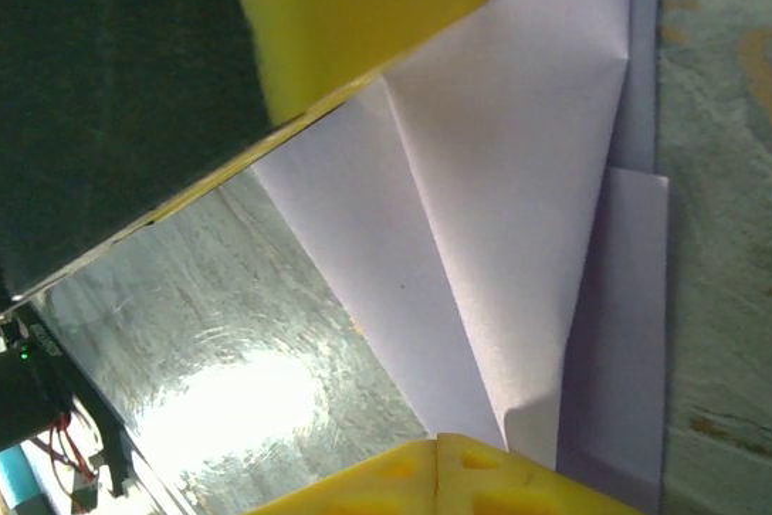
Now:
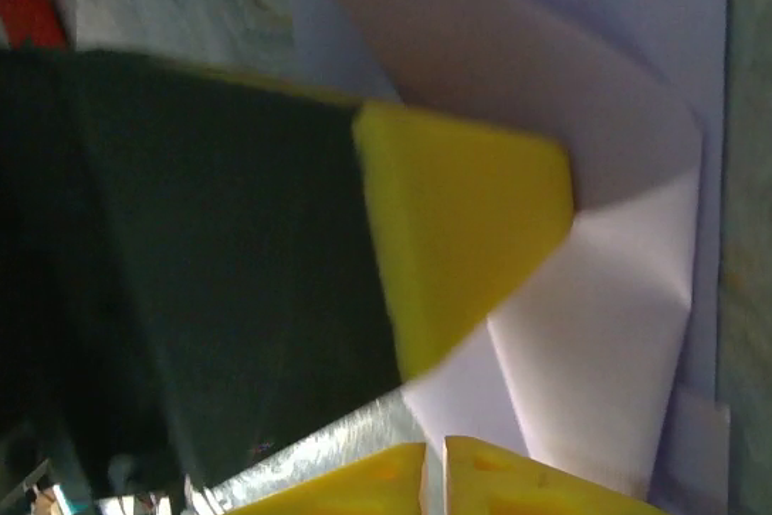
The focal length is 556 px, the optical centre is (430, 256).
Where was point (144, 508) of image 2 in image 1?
[83, 480]
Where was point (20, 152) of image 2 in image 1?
out of view
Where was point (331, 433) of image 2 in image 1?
[263, 349]
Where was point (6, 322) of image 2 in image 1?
out of view
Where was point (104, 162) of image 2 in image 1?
out of view
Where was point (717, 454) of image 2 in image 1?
[665, 263]
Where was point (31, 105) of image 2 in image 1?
out of view
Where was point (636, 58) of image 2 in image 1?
out of view
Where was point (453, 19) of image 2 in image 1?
out of view
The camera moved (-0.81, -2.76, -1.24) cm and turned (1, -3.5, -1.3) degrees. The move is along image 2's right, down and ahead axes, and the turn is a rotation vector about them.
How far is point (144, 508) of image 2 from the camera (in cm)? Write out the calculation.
Match in image 1: (83, 480)
Lens distortion: small
Without the rotation = (83, 480) rotated by (-1, 3.5, 1.3) degrees = (121, 476)
Disparity in y = 476 - 508 = -32 px
Pixels from centre = 476 - 256 = 220 px
Depth = (focal length * move down - pixels from centre * move ahead) / disparity = (556 * (-2.76) - 220 * (-1.24)) / (-32) = (-1534.56 - (-272.8)) / (-32) = -1261.76 / (-32) = 39.4 cm
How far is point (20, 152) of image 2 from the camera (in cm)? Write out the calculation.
Match in image 1: out of view, so can't triangulate
Estimated depth: about 6.6 cm
